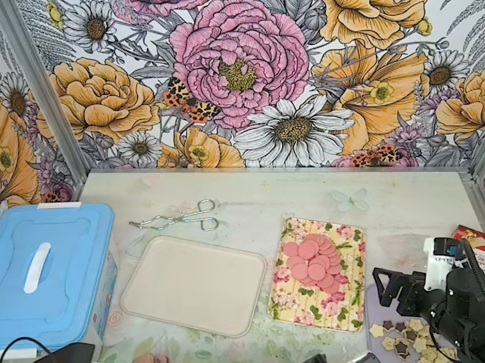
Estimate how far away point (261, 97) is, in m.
1.097
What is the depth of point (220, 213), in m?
1.144
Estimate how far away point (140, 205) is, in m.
1.165
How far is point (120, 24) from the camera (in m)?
0.944
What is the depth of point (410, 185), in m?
1.217
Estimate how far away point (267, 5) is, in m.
0.916
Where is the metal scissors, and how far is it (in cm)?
(204, 207), 115.6 cm
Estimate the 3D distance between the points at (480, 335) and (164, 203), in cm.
84.1
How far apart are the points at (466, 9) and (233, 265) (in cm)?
79.1
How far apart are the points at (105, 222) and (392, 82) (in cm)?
77.1
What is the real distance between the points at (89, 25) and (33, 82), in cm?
20.7
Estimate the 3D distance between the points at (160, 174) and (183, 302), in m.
0.458
